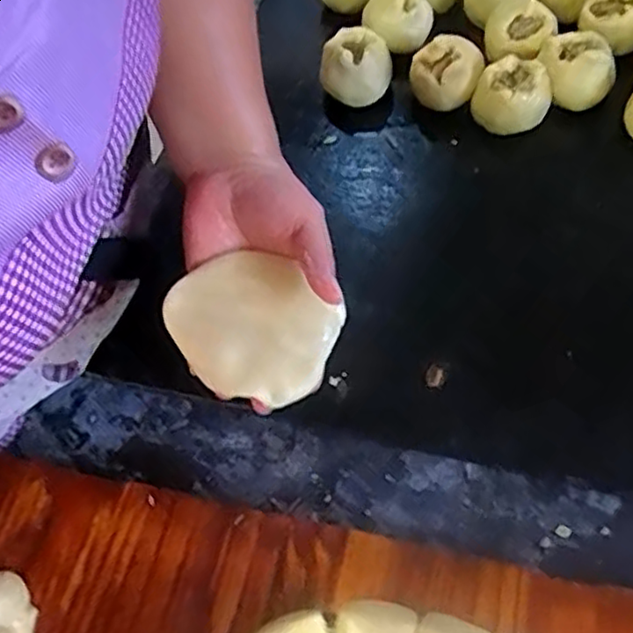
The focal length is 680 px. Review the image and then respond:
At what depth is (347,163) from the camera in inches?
27.84

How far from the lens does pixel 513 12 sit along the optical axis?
0.706m

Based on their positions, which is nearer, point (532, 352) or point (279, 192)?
point (279, 192)

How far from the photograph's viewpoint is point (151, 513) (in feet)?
1.613

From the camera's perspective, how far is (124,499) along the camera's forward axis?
49.9 centimetres

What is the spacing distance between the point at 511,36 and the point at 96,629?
0.659 meters

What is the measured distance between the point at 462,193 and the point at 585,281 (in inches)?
5.78

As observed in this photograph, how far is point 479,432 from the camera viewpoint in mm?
551

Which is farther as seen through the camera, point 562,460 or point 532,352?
point 532,352

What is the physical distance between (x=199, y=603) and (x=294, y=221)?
0.259 m

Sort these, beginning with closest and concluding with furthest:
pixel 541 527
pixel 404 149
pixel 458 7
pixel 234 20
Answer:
pixel 234 20 < pixel 541 527 < pixel 404 149 < pixel 458 7

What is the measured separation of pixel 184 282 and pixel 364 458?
0.210 metres

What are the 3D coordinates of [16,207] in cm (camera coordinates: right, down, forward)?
(-11.3, -4.1, 26.4)

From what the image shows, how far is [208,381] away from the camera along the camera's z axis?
43.1 centimetres

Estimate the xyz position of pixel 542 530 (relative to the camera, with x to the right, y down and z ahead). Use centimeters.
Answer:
(17.0, 16.1, 50.7)

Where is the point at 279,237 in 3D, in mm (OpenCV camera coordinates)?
(-24, -50, 439)

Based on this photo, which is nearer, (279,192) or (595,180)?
(279,192)

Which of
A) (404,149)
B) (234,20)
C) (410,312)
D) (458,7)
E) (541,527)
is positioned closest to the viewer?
(234,20)

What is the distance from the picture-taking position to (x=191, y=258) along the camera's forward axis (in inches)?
18.26

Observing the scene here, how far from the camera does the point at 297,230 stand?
16.82 inches

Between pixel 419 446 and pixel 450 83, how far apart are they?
371 mm

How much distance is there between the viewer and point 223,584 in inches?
18.19

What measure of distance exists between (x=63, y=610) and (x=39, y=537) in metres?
0.057
